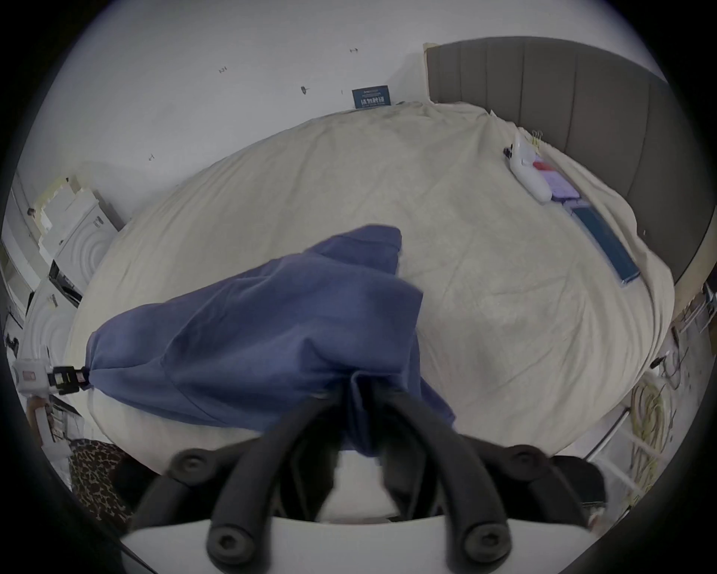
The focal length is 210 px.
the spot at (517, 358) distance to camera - 0.126 metres
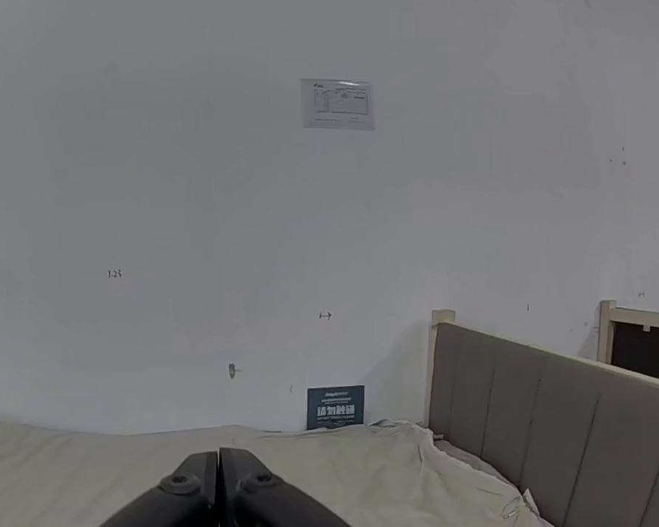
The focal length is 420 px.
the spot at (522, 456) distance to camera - 0.732 metres
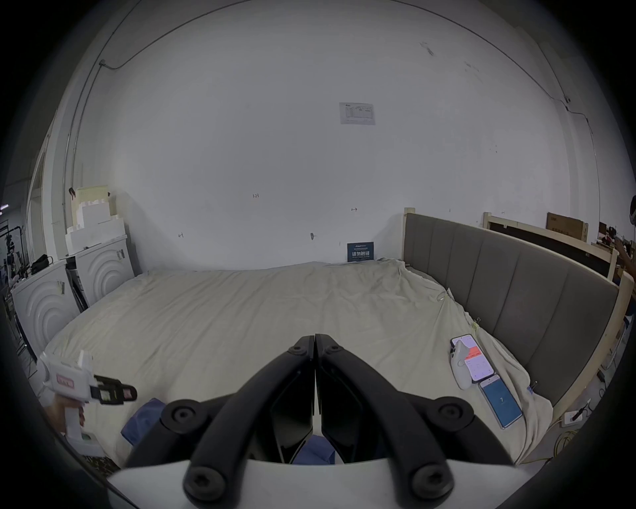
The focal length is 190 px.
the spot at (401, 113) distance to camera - 0.954 metres
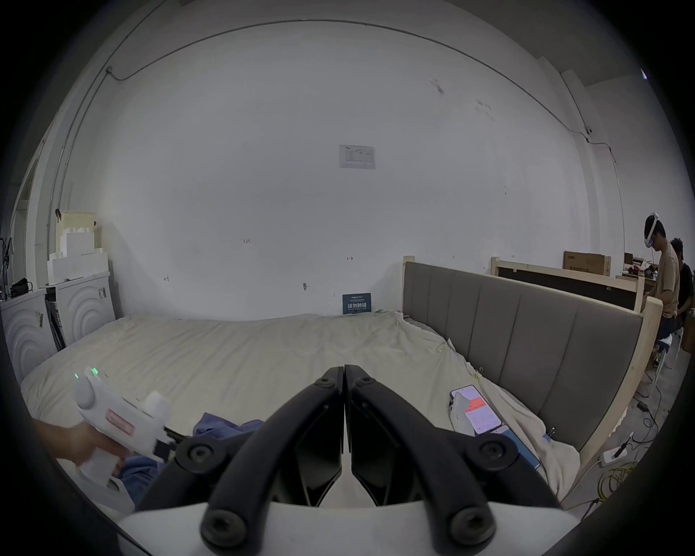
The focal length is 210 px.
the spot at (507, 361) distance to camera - 0.407 metres
